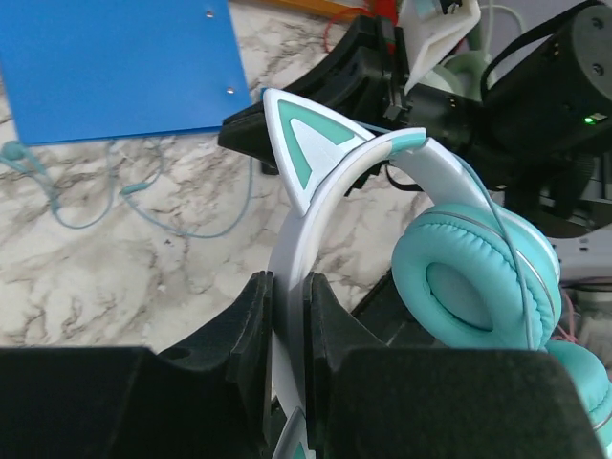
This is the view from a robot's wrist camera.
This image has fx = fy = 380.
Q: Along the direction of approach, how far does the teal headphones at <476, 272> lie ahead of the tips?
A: 1.4 cm
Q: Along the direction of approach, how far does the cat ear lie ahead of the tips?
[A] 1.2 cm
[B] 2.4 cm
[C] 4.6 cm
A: [C] 4.6 cm
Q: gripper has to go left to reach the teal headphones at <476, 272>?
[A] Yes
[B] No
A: [B] No
